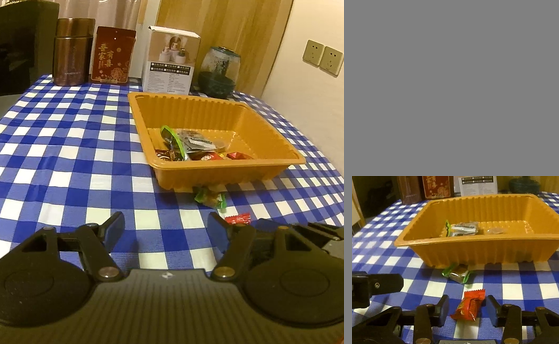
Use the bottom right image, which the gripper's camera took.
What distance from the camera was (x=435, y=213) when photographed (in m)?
0.362

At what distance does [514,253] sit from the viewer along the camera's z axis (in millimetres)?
213

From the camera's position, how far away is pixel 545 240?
0.180 metres

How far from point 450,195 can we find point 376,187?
0.515 metres

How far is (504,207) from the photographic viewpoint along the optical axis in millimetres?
338

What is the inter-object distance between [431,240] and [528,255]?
0.483 feet

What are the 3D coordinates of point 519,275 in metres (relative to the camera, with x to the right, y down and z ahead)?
(0.096, 0.024, 0.209)

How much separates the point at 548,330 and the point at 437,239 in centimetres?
16.8

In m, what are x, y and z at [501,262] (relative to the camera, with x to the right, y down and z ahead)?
(0.075, 0.004, 0.235)

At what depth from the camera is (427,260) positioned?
0.242m

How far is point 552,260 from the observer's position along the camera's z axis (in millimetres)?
222

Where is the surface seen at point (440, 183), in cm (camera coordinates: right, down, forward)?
(-6.3, -29.4, 52.6)

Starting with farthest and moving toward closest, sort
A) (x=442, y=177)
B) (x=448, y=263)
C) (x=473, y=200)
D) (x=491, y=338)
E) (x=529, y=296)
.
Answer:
1. (x=442, y=177)
2. (x=473, y=200)
3. (x=448, y=263)
4. (x=529, y=296)
5. (x=491, y=338)

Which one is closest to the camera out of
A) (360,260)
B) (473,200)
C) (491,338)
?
(491,338)

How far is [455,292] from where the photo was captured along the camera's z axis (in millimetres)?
206

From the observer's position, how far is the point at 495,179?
450 mm

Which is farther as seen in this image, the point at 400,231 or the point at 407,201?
the point at 407,201

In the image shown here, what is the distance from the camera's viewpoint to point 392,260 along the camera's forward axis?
28.6 centimetres

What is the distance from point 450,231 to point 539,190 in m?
0.558

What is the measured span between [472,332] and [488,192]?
0.473 m

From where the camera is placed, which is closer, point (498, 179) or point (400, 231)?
point (400, 231)

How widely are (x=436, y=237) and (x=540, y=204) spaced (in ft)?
0.789

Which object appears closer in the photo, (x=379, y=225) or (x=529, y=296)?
(x=529, y=296)
